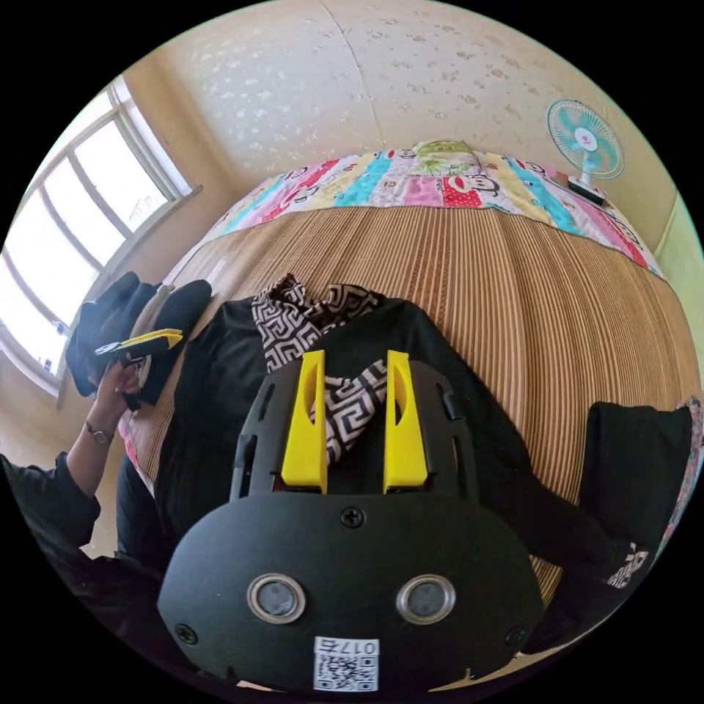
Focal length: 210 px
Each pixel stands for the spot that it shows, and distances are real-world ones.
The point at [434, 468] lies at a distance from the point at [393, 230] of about 444 mm.
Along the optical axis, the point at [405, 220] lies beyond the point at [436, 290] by 106 mm.
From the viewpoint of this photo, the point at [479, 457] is 166 mm away.
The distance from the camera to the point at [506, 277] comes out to 251 mm.
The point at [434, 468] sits 61 mm from the camera.
